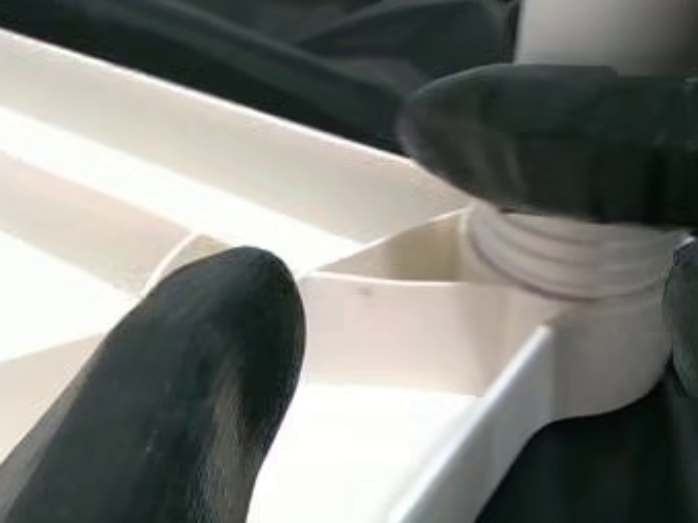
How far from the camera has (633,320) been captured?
17.3 centimetres

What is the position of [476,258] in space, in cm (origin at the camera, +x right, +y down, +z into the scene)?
(2.9, -0.1, 18.4)

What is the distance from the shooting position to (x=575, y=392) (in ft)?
0.596

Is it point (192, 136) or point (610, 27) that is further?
point (192, 136)

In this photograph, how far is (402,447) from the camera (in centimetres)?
18.0

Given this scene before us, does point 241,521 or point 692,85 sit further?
point 692,85

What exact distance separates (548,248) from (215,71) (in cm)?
19.4

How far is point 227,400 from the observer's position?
0.076 m

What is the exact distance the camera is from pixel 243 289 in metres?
0.088

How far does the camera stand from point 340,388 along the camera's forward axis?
194 mm

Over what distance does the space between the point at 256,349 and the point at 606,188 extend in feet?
0.234

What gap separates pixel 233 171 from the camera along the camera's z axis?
25.6 centimetres

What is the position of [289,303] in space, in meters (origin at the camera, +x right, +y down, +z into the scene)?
(-0.007, 0.005, 0.100)

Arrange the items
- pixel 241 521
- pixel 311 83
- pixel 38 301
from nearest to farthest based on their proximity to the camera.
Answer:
1. pixel 241 521
2. pixel 38 301
3. pixel 311 83

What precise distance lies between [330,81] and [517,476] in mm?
185

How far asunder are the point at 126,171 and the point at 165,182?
1.5 cm

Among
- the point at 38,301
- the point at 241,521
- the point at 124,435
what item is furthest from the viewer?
the point at 38,301

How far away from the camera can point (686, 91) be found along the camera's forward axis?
0.124 meters

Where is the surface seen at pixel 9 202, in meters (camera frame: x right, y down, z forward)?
(-0.098, -0.017, 0.251)

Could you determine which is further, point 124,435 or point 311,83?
point 311,83

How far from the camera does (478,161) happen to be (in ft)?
0.473

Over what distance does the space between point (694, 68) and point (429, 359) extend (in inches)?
3.34
